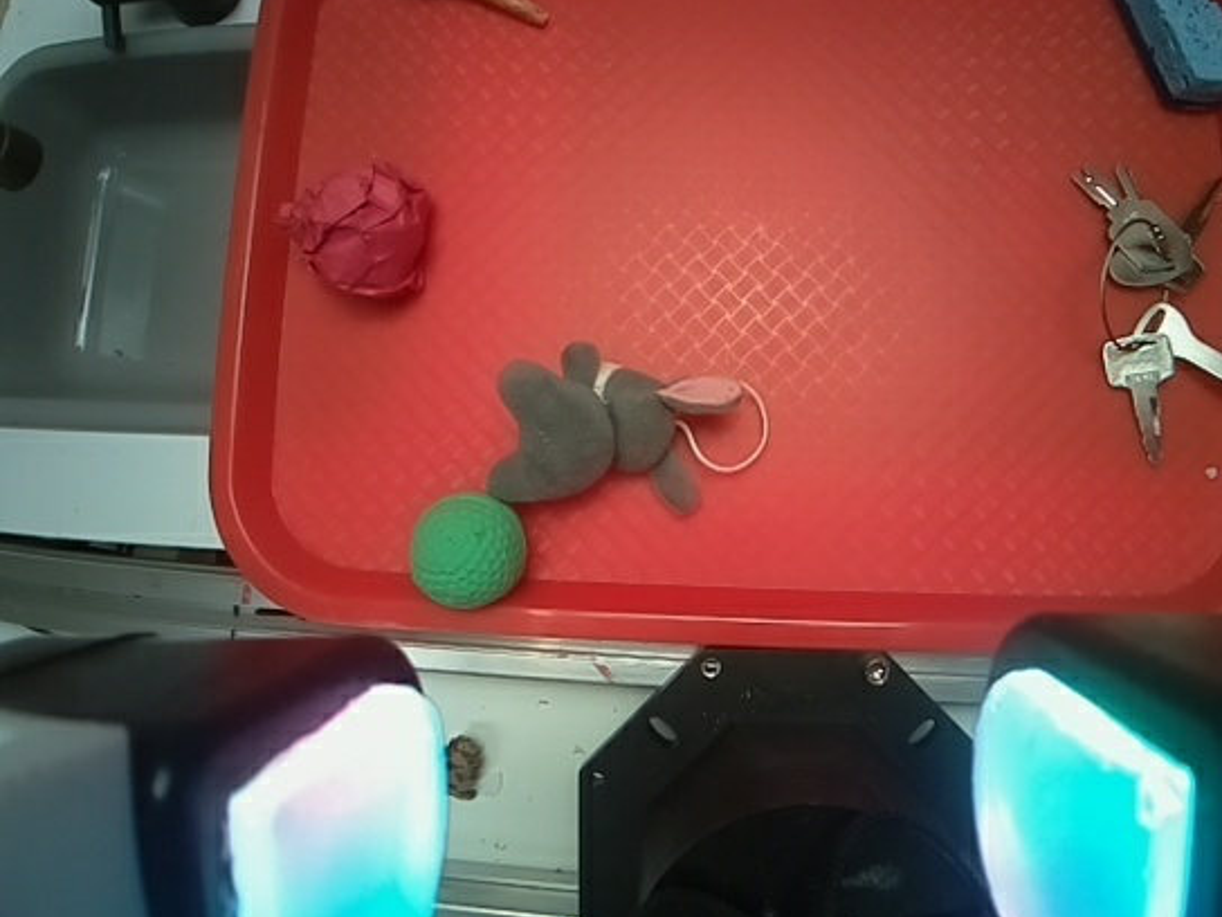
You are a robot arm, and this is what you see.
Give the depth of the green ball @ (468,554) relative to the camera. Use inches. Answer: 10.2
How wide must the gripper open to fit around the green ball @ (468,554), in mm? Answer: 40
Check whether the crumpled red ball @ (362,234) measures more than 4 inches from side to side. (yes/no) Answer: no
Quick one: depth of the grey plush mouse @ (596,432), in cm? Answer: 27.2
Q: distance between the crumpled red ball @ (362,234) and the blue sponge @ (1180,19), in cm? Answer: 32.9
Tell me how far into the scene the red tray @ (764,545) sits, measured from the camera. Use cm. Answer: 28.1
